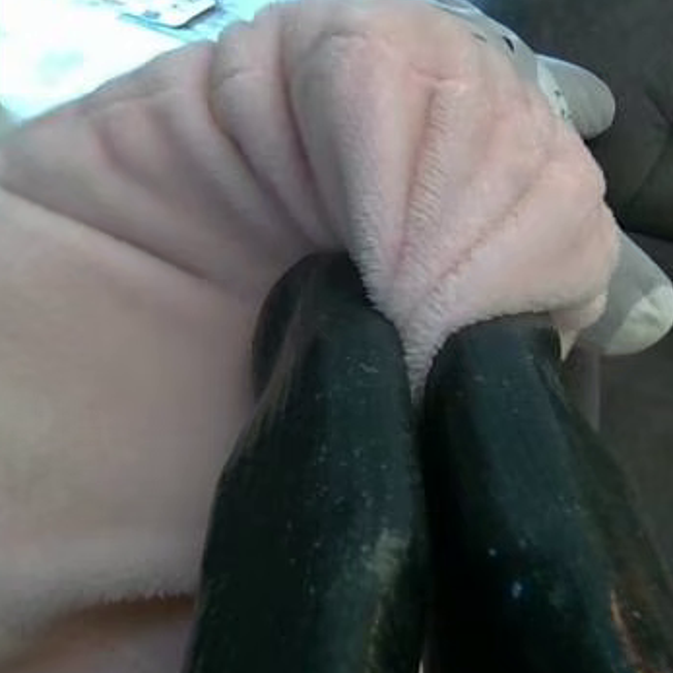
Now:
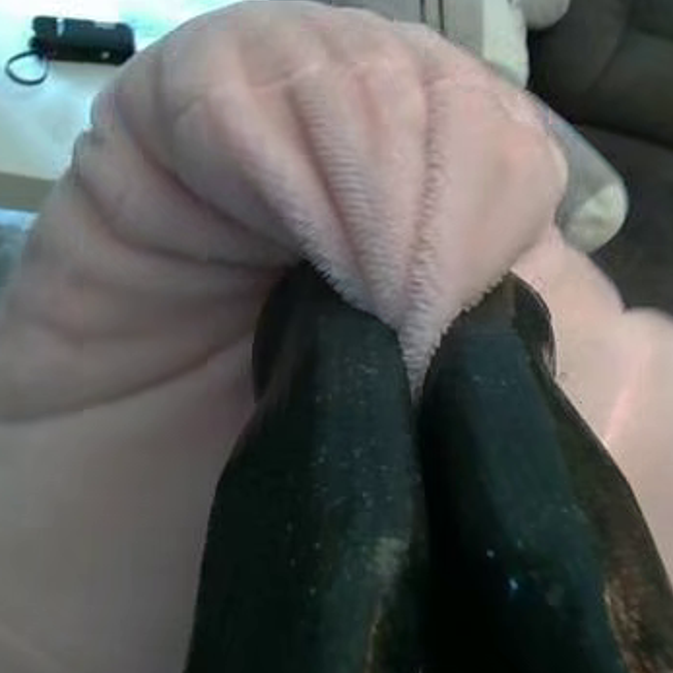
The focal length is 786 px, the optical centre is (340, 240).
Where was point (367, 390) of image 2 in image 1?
on the gripper
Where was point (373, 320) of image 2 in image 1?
on the gripper
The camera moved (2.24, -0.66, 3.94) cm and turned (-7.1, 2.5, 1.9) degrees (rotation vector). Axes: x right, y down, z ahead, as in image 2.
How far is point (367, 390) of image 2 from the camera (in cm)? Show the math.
Same point in image 1: it moves with the camera, so can't triangulate
Estimated depth ≈ 6.5 cm
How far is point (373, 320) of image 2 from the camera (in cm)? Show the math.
Same point in image 1: it moves with the camera, so can't triangulate
Estimated depth ≈ 7.3 cm
